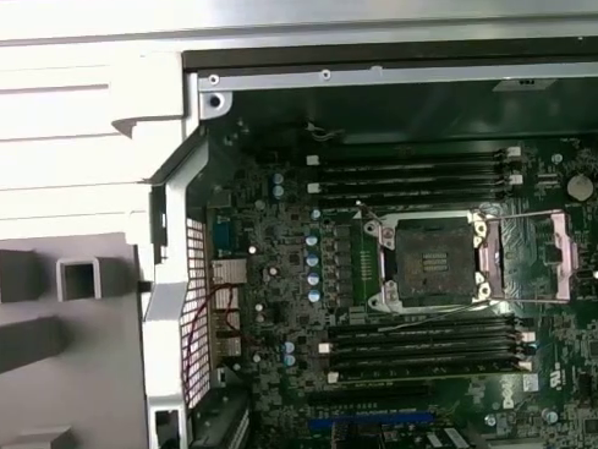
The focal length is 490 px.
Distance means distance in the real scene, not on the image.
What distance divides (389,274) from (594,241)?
0.16 m

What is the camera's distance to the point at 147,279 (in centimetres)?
38.7

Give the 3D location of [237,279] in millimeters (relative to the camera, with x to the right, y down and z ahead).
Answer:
(-41, 38, 333)

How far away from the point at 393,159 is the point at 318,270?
0.328 ft

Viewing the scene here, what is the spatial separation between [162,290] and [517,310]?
26.3cm

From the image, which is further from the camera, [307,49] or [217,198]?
[217,198]

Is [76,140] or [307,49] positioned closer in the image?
[307,49]

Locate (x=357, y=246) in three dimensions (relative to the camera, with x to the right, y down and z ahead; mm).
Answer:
(44, 17, 360)

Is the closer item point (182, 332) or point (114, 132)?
point (182, 332)

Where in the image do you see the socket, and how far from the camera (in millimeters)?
(433, 263), 355 millimeters

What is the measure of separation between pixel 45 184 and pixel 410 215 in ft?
0.94

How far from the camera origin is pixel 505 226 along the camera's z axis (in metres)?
0.36

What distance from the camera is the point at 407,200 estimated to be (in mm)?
361

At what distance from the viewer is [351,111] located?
10.88 inches

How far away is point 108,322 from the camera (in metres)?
0.38

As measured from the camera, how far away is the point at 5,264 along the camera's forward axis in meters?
0.35

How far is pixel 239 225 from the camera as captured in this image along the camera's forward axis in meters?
0.36

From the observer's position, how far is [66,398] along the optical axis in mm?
374
